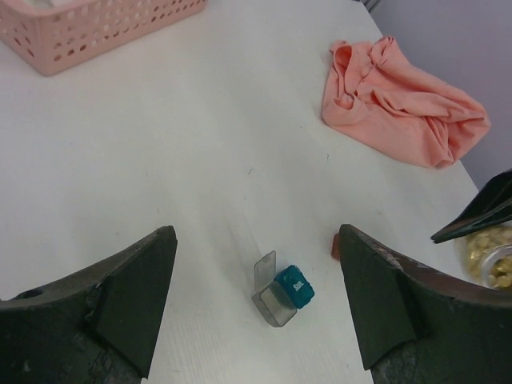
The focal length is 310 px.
- How far does the TCP still need to travel forward to reach the level of the grey cube box located at (272, 304)? (in millimetres)
- 27mm
- Tell me if the grey cube box located at (272, 304) is further right than the fingers. True or false?
- true
